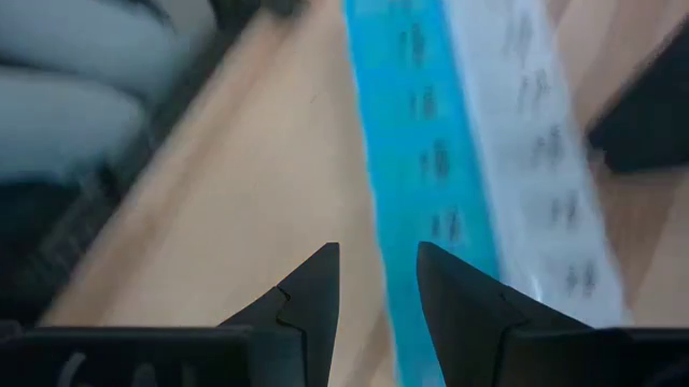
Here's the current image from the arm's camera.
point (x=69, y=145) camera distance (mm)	182
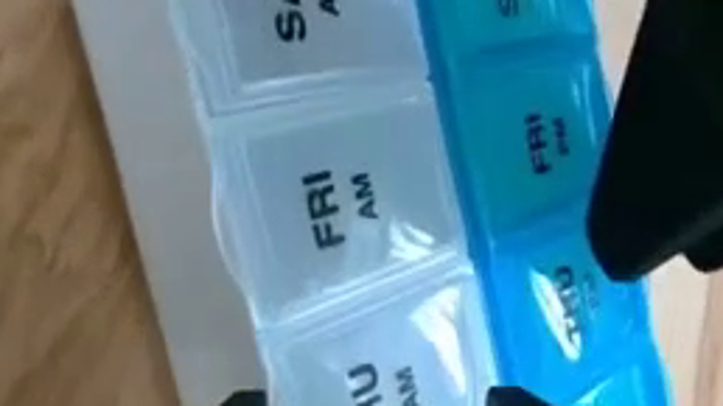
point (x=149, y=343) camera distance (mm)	131
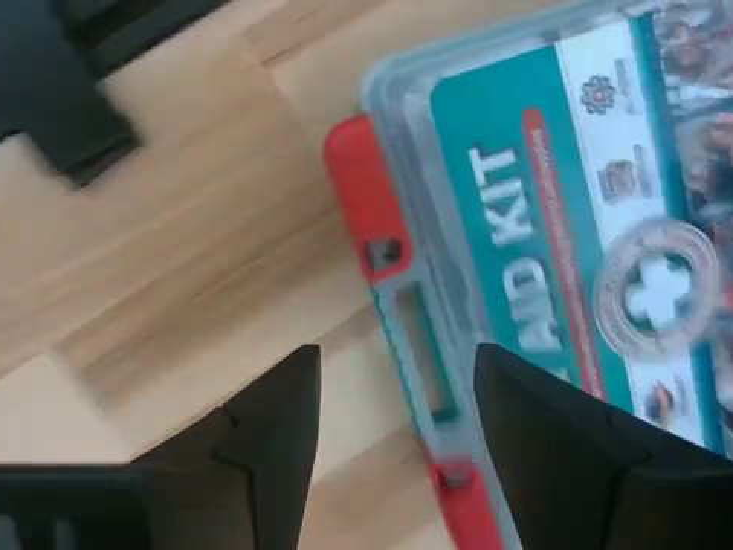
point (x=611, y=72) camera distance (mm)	117
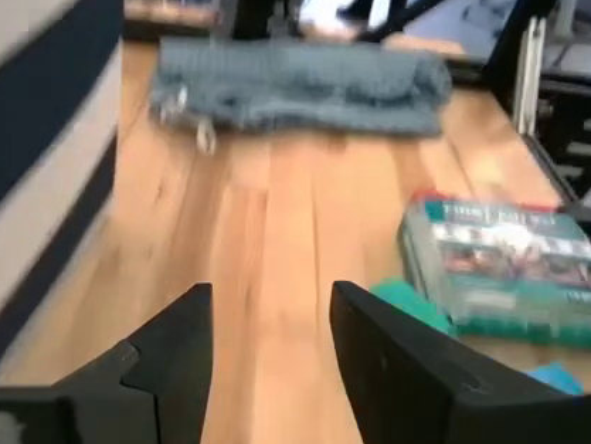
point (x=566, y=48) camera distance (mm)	2658
